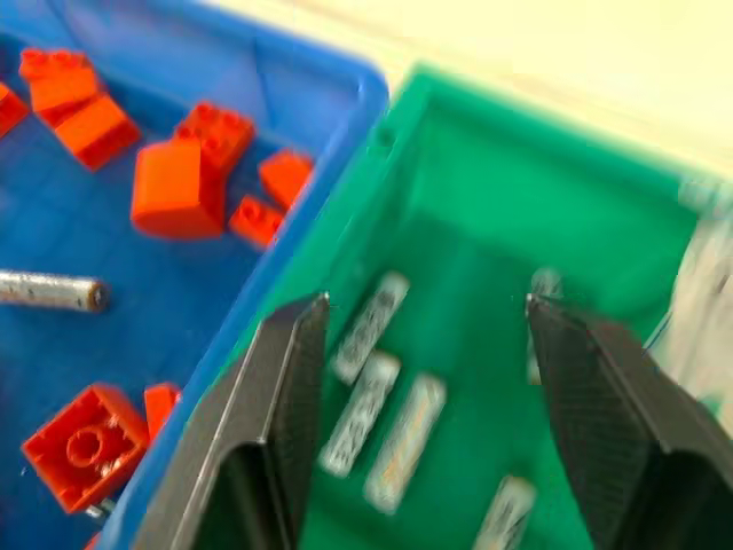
Point 120,202 from point 337,140, distance in centimeters?
13.1
Which is closest to the camera between point 109,69 and point 300,508?
point 300,508
the depth at point 337,140 in centimeters?
15.6
Of point 170,191 and point 269,125, which is a longer way from the camera?
point 269,125
